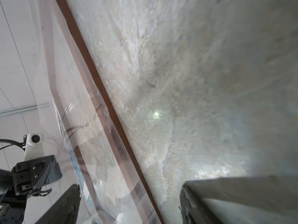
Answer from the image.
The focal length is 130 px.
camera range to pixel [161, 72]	85 millimeters
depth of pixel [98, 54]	137 millimeters
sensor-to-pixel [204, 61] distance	67 millimeters
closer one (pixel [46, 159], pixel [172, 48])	pixel [172, 48]
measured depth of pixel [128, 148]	136 millimeters
